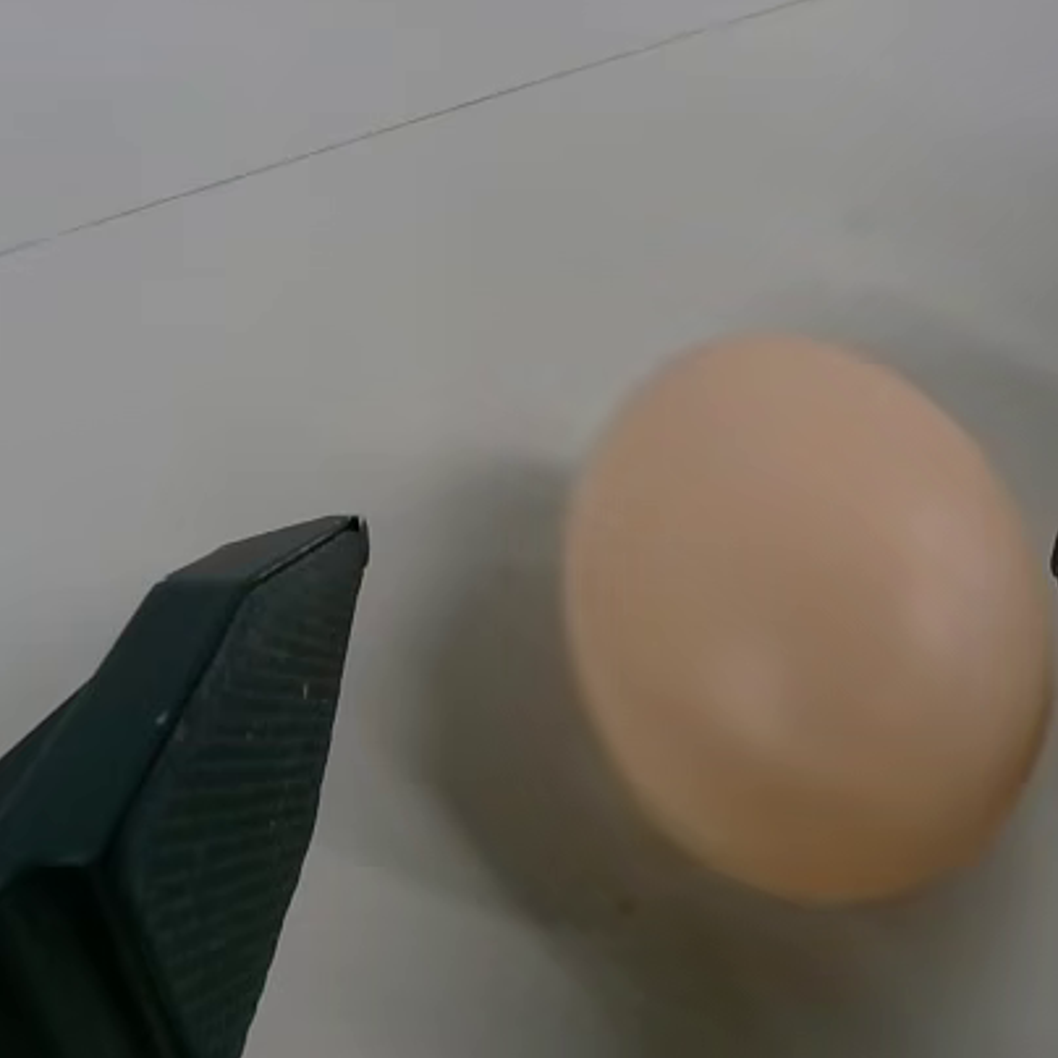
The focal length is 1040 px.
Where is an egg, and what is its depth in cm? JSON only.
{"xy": [810, 616], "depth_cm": 8.3}
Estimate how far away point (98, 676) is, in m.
0.066
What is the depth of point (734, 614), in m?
0.084
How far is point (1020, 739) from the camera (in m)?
0.087
